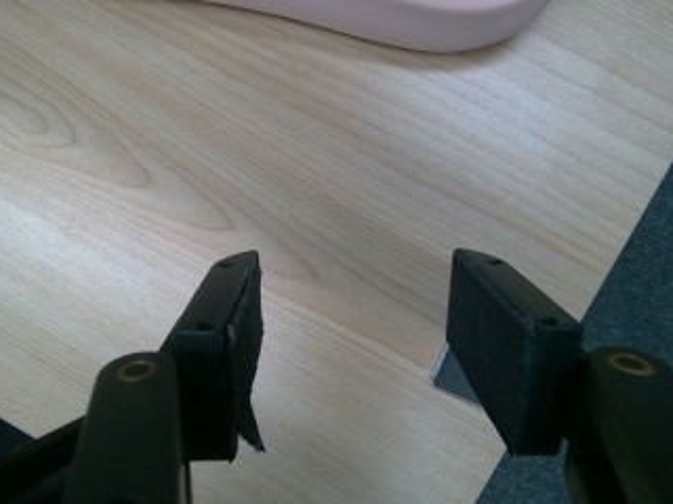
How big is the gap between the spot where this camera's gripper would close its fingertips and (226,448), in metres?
0.051

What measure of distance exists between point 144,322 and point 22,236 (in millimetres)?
64

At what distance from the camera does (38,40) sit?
0.187 metres

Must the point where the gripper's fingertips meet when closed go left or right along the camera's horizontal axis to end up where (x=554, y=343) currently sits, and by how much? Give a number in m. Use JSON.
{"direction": "right", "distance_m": 0.029}

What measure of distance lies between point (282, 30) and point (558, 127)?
0.119 meters

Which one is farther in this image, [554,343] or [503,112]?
[503,112]

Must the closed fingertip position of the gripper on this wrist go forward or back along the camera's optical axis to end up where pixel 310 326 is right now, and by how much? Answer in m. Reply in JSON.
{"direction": "forward", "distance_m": 0.074}

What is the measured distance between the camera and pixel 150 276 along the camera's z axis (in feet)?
0.614

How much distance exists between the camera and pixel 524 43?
0.612 ft

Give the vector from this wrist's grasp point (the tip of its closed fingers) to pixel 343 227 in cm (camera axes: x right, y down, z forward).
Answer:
(-0.2, -1.6, 7.4)

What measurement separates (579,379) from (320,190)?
13.2 centimetres

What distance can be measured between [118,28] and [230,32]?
0.155 ft

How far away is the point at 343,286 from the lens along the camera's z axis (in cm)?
18.7

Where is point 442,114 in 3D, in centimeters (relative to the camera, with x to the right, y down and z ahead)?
(4.3, -5.6, 18.7)

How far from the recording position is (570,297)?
0.187 metres

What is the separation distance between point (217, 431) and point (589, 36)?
0.663 feet

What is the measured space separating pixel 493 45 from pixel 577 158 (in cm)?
5.7

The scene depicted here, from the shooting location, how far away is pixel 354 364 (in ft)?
0.613

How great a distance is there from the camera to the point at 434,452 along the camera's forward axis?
18.7 centimetres

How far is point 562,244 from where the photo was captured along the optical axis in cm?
18.7

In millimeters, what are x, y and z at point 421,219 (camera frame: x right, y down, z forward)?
(34, -13, 187)

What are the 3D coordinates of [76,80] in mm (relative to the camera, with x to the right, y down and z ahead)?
(-109, -72, 187)

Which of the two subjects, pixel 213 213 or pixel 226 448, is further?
pixel 213 213

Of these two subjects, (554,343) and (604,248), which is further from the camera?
(604,248)

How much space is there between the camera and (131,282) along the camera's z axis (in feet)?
0.614
